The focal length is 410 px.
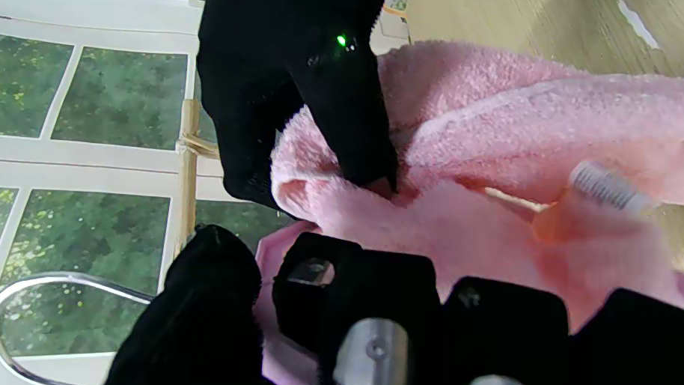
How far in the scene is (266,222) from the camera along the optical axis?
2.081ft

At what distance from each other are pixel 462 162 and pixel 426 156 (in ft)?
0.04

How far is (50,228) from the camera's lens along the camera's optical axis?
20.61 inches

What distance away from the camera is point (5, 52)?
64.9 cm

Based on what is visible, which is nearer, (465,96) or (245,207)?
(465,96)

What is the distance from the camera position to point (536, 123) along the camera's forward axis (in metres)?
0.14

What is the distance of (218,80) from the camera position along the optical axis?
156 mm

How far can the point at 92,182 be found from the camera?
22.75 inches

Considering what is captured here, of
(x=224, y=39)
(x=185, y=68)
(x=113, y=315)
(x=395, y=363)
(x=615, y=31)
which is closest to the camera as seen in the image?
(x=395, y=363)

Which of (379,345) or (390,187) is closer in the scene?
(379,345)

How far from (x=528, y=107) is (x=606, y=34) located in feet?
0.86

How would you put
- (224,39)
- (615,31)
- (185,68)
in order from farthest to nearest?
(185,68)
(615,31)
(224,39)

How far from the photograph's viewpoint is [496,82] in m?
0.14

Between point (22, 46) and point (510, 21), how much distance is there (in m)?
0.72

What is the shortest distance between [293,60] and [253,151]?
47mm

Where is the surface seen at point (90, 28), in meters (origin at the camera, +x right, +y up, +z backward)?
(-0.437, 0.282, -0.724)

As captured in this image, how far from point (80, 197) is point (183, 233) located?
29.8 cm

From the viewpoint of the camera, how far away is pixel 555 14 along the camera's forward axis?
1.272 ft

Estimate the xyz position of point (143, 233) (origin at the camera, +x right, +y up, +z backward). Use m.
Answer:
(-0.277, -0.057, -0.564)

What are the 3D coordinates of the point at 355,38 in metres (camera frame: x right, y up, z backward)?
(0.004, 0.049, -0.135)

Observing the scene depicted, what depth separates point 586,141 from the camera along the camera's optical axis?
0.447 ft

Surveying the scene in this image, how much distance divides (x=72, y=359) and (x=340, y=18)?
0.55 metres

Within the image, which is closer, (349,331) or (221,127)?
(349,331)
